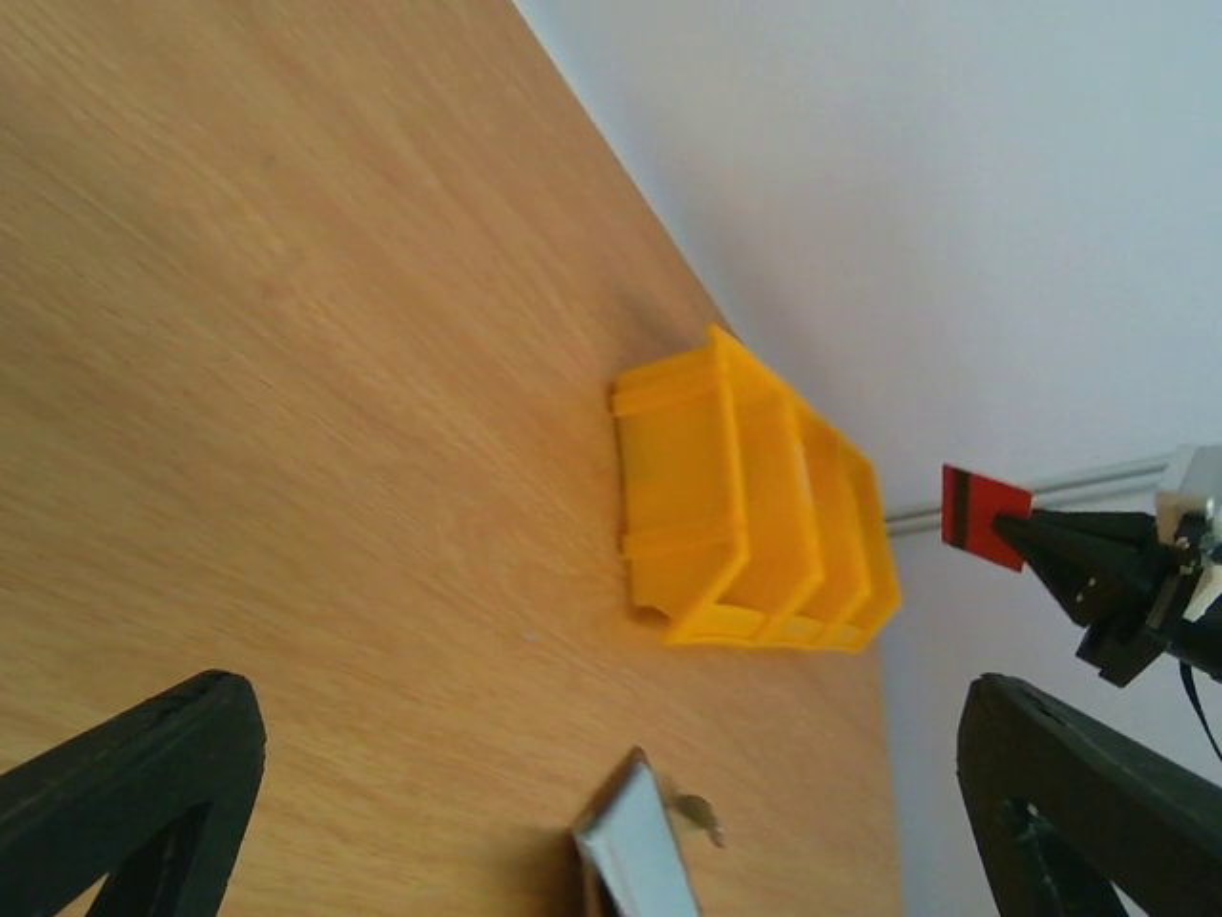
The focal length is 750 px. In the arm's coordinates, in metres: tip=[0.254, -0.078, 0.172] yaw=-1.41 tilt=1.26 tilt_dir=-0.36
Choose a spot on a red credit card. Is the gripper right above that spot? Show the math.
Red credit card: pixel (984, 518)
Spot straight below the gripper: (13, 780)
Error right in the image: about 0.403 m
Error up in the image: about 0.182 m
Image right, in the arm's axes = (cos(yaw), sin(yaw)) = (cos(-1.41), sin(-1.41)) = (0.160, -0.987)
Image up, in the arm's axes = (-sin(yaw), cos(yaw)) = (0.987, 0.160)
Move = error right * image right + error up * image up = 0.403 * (0.160, -0.987) + 0.182 * (0.987, 0.160) = (0.244, -0.369) m
New position = tip + move = (0.254, -0.078) + (0.244, -0.369) = (0.498, -0.447) m
Length of the move = sqrt(0.244^2 + (-0.369)^2) = 0.442 m
Lined up (within 0.02 m)? 0.442 >= 0.02, so no
